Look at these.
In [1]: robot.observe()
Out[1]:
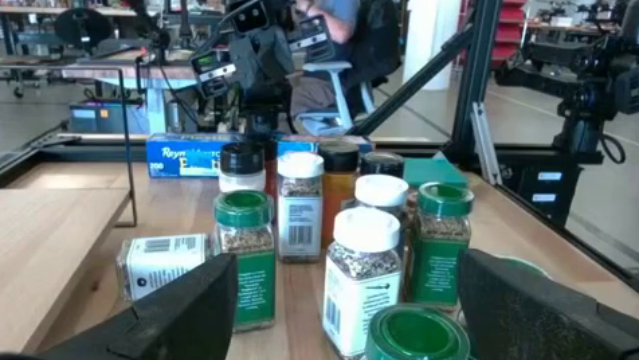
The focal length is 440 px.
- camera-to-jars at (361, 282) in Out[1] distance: 29.3 centimeters
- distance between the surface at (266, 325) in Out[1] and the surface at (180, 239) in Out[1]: 11.6 centimeters
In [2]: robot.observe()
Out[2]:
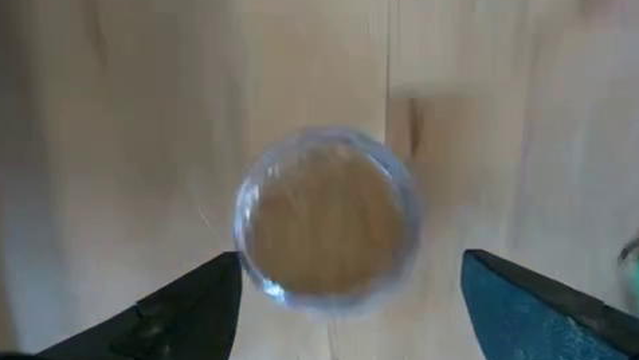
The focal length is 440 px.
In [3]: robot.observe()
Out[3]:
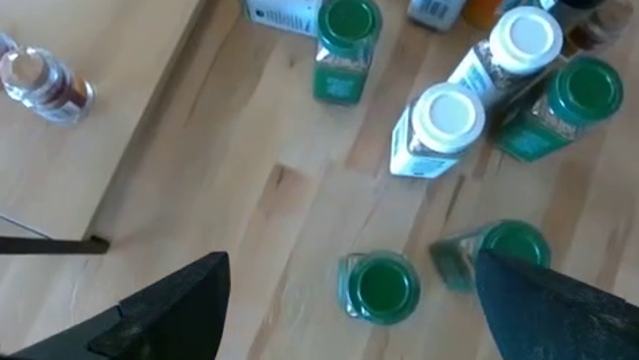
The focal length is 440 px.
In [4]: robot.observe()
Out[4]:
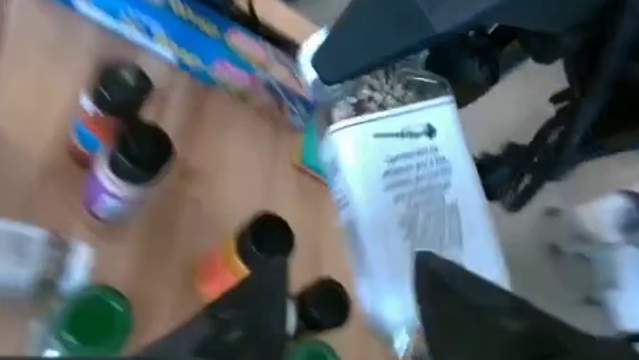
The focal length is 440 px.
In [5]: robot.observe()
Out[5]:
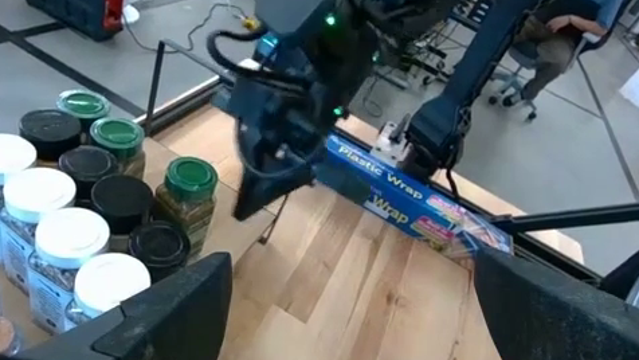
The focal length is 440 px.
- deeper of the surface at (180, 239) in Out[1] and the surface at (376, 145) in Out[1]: The surface at (376, 145) in Out[1]
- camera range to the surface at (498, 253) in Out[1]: 49.4 centimeters
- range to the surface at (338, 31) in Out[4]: 13.5 centimeters
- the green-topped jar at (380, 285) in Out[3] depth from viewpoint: 26.3 centimeters
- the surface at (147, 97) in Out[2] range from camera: 14.0 centimeters
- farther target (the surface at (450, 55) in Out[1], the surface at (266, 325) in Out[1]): The surface at (450, 55) in Out[1]
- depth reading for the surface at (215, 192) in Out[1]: 62.2 centimeters
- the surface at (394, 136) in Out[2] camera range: 14.4 centimeters
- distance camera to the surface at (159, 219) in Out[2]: 14.9 centimeters
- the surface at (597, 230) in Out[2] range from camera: 15.2 centimeters
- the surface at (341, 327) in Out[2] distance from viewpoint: 15.8 centimeters
